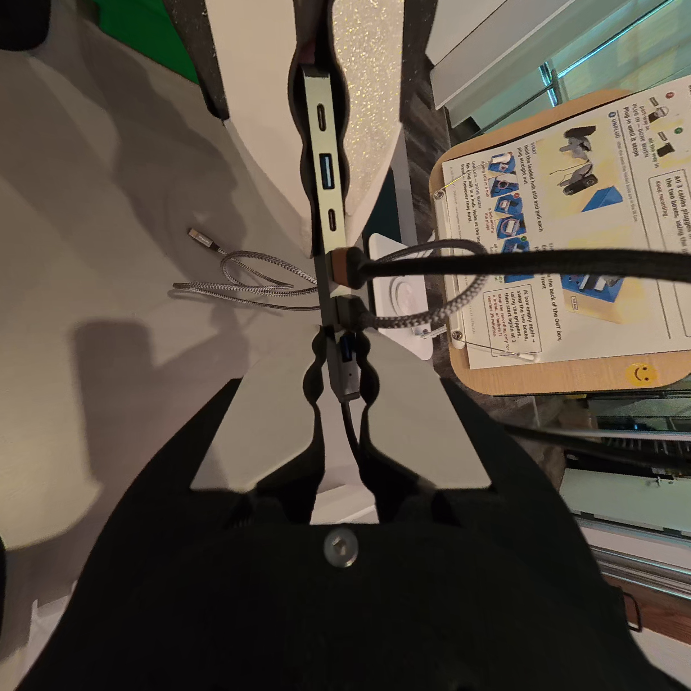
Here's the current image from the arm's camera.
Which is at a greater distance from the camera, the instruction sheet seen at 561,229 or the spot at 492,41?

The spot at 492,41.

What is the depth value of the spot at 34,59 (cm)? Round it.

Approximately 23 centimetres.

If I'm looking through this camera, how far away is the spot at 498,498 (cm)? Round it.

Approximately 6 centimetres.

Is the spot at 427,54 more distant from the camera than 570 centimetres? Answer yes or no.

No.

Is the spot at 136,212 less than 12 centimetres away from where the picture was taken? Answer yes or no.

No.

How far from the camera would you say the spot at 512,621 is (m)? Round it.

Approximately 0.04 metres.

